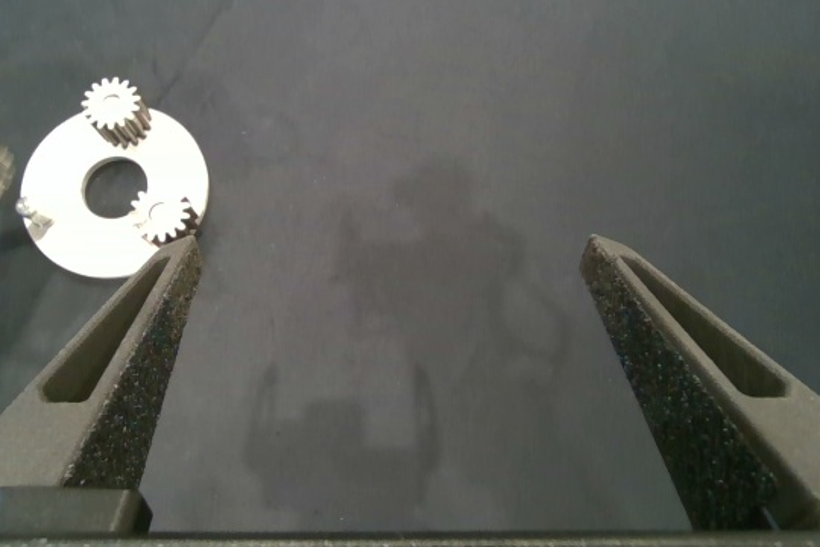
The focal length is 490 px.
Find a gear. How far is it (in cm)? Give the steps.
Position in the image: (114, 108)
Edges: (95, 129), (137, 96)
Apparent size = √((137 - 95)² + (129 - 96)²) = 53 px
Actual size ≈ 3.8 cm
Distance = focal length × actual size / apparent size = 490 × 3.8 / 53 = 35.1 cm
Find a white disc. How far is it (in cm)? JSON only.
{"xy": [97, 245], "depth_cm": 36.0}
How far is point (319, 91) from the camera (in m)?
0.397
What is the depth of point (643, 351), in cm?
9.8
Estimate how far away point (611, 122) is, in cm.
39.9
